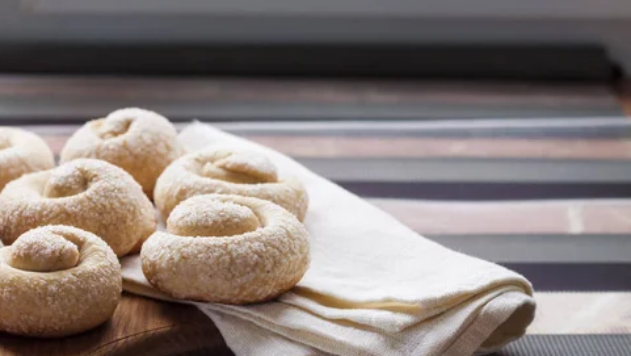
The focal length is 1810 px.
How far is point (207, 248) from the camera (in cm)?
74.5
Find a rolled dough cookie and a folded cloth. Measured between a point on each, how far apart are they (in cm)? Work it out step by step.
Rolled dough cookie: pixel (227, 251), depth ≈ 74.4 cm
Folded cloth: pixel (362, 296), depth ≈ 76.1 cm
Difference in the image plane ≈ 6.0 cm
Depth difference = 76.1 − 74.4 = 1.7 cm
Distance = √(difference in the image plane² + depth difference²) = √(6.0² + 1.7²) = 6.2 cm
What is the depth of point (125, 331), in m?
0.745
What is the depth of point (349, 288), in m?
0.773
